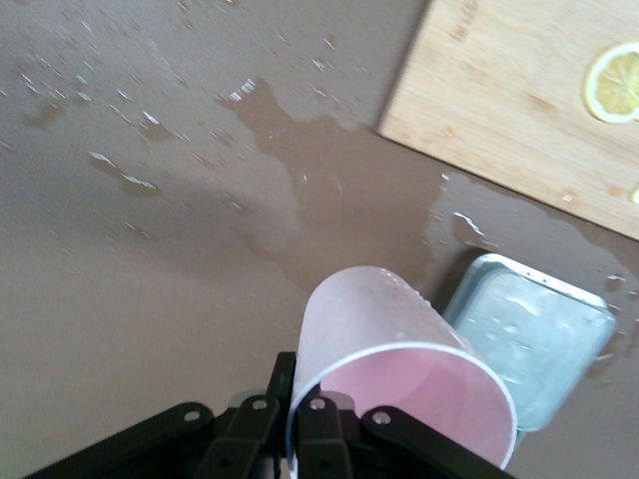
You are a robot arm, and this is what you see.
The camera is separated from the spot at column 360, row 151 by 13 in.
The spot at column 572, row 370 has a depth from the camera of 14 in.
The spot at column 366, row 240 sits 14 in from the camera.
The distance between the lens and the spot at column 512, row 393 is 14 in.
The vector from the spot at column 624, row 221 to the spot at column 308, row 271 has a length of 11 in.
